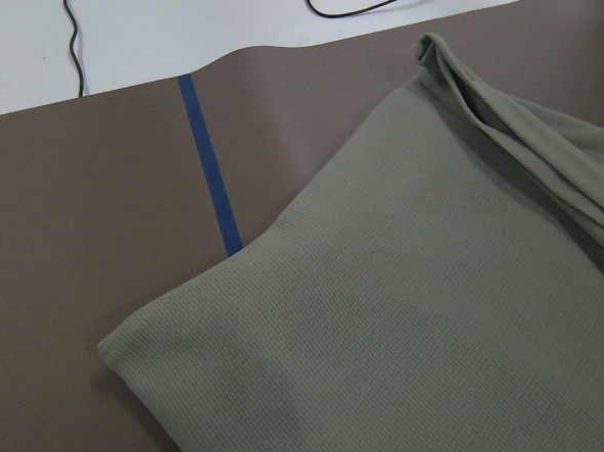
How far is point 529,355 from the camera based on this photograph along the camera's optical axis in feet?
0.819

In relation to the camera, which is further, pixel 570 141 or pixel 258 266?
pixel 570 141

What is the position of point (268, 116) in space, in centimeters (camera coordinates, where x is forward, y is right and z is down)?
(32.7, -2.3, -7.5)

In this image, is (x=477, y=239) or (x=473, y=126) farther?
(x=473, y=126)

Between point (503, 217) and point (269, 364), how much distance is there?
0.542ft

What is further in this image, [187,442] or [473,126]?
[473,126]

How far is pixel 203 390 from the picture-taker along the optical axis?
0.787ft

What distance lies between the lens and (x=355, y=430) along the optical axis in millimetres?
231

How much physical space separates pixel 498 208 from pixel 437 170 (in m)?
0.044

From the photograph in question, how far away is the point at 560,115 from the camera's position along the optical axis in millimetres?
331

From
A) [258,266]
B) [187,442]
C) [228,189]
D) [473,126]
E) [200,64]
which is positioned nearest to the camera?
[187,442]

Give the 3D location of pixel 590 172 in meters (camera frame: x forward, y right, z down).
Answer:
(0.301, 0.182, -0.034)

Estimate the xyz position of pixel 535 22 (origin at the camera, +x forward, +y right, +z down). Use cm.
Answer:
(37.9, 18.6, -16.2)

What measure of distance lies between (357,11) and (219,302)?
0.421 meters

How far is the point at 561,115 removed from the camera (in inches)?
13.01

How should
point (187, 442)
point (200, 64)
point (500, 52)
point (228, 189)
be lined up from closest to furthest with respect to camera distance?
point (187, 442)
point (228, 189)
point (500, 52)
point (200, 64)

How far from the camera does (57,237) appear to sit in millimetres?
281

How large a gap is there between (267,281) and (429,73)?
19.4 centimetres

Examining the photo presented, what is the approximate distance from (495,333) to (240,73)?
0.240 meters

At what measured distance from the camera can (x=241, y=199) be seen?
29.5cm

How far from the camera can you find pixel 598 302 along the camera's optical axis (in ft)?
0.868

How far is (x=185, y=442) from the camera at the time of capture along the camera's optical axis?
0.748ft
